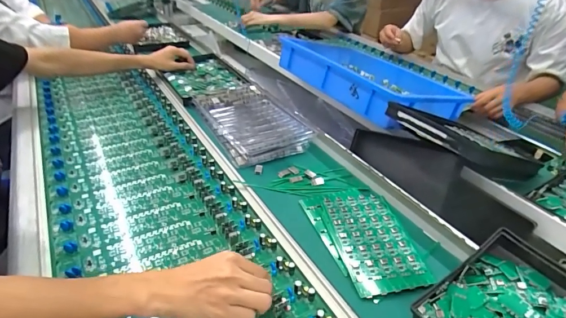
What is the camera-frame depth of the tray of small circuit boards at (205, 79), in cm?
96.9
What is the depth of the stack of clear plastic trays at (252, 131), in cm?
79.1
